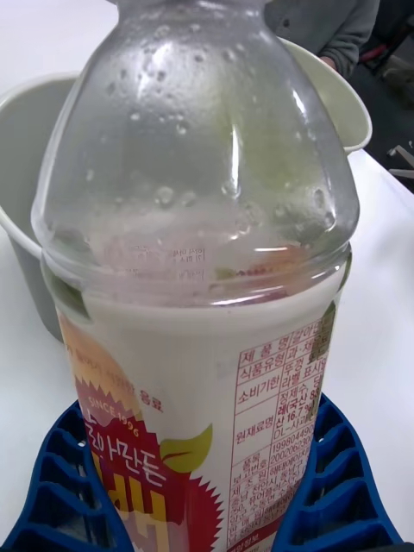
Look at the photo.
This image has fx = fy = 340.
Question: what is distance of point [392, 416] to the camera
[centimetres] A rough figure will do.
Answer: Depth: 50 centimetres.

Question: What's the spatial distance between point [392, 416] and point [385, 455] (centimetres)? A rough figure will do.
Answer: About 6 centimetres.

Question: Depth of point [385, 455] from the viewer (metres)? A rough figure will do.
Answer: 0.47 metres from the camera.

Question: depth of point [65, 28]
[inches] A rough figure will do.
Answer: It's roughly 26 inches from the lens.

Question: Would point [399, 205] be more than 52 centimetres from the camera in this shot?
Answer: Yep

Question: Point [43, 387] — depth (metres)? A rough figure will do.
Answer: Around 0.36 metres.

